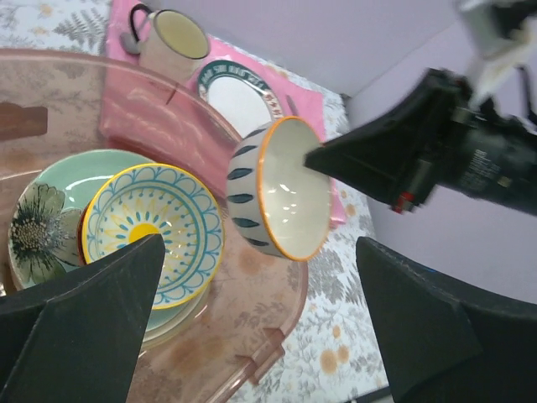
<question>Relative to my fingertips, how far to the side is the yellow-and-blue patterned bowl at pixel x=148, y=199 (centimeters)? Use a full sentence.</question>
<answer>Seen from the wrist camera, the yellow-and-blue patterned bowl at pixel x=148, y=199 is offset from the fingertips by 10.7 cm left.</answer>
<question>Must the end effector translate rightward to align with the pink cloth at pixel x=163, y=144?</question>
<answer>no</answer>
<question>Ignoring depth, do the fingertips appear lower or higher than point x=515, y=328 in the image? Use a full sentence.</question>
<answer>In the image, the fingertips appear higher than point x=515, y=328.</answer>
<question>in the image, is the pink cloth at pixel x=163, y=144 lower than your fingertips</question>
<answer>No.</answer>
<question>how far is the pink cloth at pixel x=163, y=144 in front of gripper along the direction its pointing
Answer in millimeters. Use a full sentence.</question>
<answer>Only counting the approach direction, the pink cloth at pixel x=163, y=144 is forward of the fingertip plane by 296 mm.</answer>
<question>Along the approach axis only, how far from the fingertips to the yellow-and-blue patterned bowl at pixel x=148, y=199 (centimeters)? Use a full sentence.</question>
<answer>Ignoring sideways offset, the yellow-and-blue patterned bowl at pixel x=148, y=199 is ahead of the fingertips along the approach axis by 12.1 cm.</answer>
